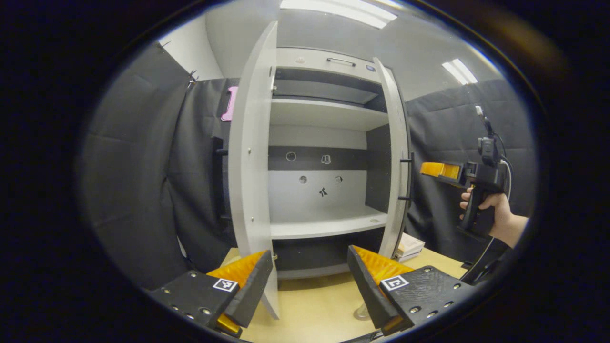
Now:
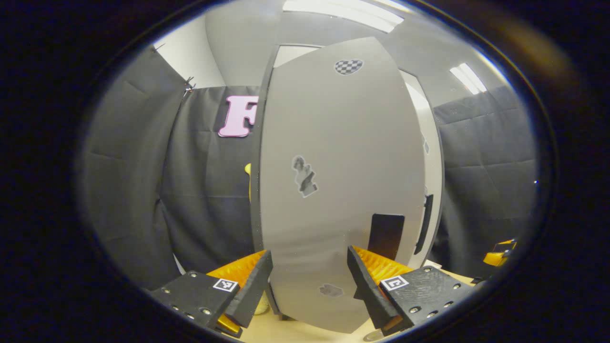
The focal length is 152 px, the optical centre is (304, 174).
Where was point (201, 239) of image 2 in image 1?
[203, 213]
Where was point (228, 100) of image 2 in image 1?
[230, 90]
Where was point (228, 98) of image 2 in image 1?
[230, 88]
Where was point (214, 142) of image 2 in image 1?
[217, 126]
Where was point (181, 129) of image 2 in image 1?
[187, 117]
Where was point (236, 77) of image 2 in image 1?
[235, 70]
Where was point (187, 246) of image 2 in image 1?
[190, 220]
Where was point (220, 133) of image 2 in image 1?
[222, 118]
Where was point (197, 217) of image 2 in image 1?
[201, 192]
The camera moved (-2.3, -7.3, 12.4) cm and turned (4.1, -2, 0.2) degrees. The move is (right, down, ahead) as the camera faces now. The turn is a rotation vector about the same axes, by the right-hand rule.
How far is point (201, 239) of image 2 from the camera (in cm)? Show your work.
Same point in image 1: (203, 213)
Lens distortion: too large to triangulate
Depth: about 57.6 cm
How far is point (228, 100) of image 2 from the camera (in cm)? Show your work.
Same point in image 1: (230, 90)
Lens distortion: too large to triangulate
Depth: about 75.3 cm
